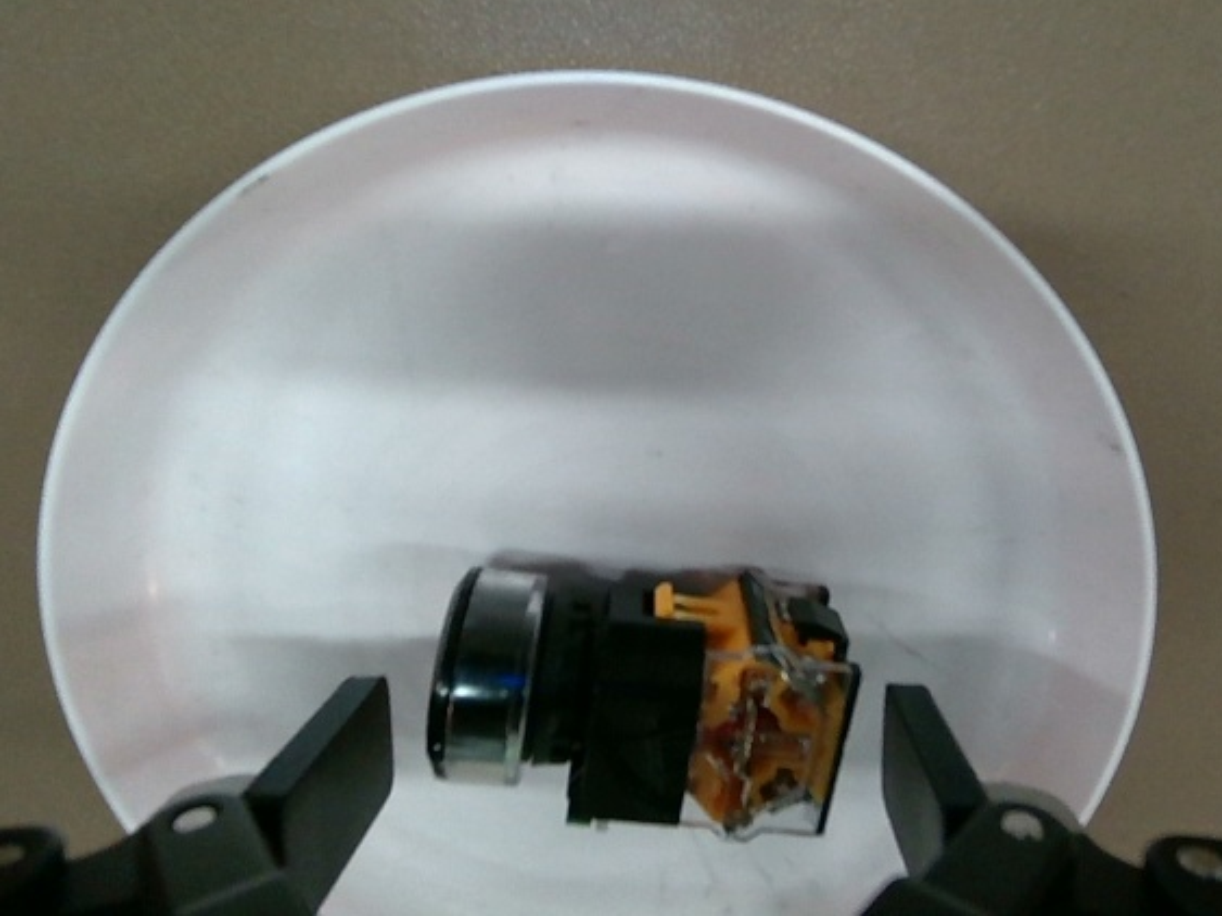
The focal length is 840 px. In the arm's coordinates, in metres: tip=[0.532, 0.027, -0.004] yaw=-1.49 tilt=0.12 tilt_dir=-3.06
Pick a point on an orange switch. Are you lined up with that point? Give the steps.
Orange switch: at (643, 697)
Spot straight below the gripper: (644, 704)
Gap right in the picture ≈ 0.002 m
Gap up in the picture ≈ 0.019 m
Picture right, in the arm's axes = (cos(yaw), sin(yaw)) = (cos(-1.49), sin(-1.49)) = (0.081, -0.997)
Picture up, in the arm's axes = (-sin(yaw), cos(yaw)) = (0.997, 0.081)
Move = gap right × picture right + gap up × picture up = 0.002 × (0.081, -0.997) + 0.019 × (0.997, 0.081) = (0.019, 0.000) m
Target = tip + move = (0.532, 0.027) + (0.019, 0.000) = (0.551, 0.027) m
Length of the move = √(0.019² + 0.000²) = 0.019 m
Lined up (within 0.02 m)? 0.019 < 0.02, so yes
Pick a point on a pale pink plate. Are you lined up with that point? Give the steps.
Pale pink plate: at (589, 350)
Spot straight below the gripper: (644, 704)
Gap right in the picture ≈ -0.007 m
Gap up in the picture ≈ 0.071 m
Picture right, in the arm's axes = (cos(yaw), sin(yaw)) = (cos(-1.49), sin(-1.49)) = (0.081, -0.997)
Picture up, in the arm's axes = (-sin(yaw), cos(yaw)) = (0.997, 0.081)
Move = gap right × picture right + gap up × picture up = -0.007 × (0.081, -0.997) + 0.071 × (0.997, 0.081) = (0.070, 0.013) m
Target = tip + move = (0.532, 0.027) + (0.070, 0.013) = (0.602, 0.040) m
Length of the move = √(0.070² + 0.013²) = 0.071 m
Lined up (within 0.02 m)? 0.071 ≥ 0.02, so no
